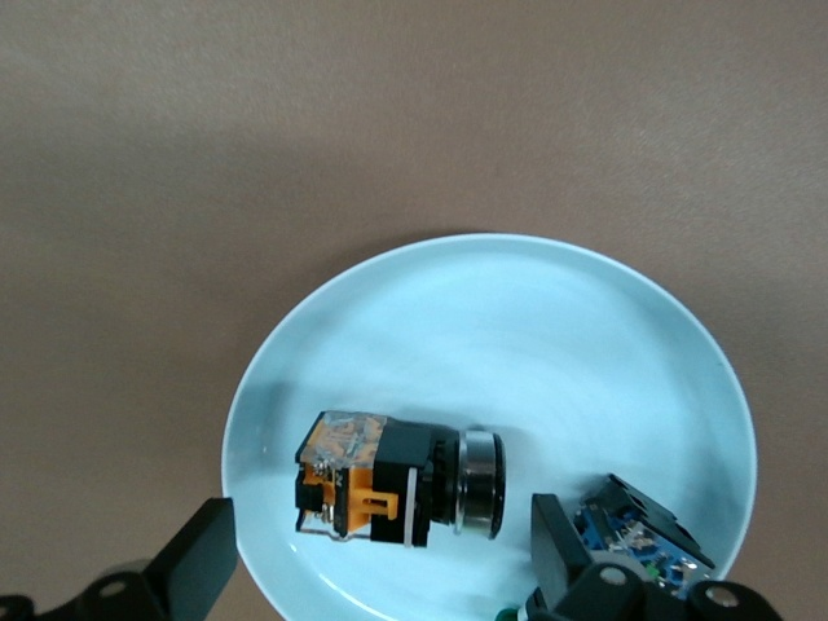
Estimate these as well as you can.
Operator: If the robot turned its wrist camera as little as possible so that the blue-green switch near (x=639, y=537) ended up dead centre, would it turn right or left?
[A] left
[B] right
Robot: [B]
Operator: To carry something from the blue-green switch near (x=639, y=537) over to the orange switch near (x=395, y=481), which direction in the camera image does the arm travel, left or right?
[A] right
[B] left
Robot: [B]
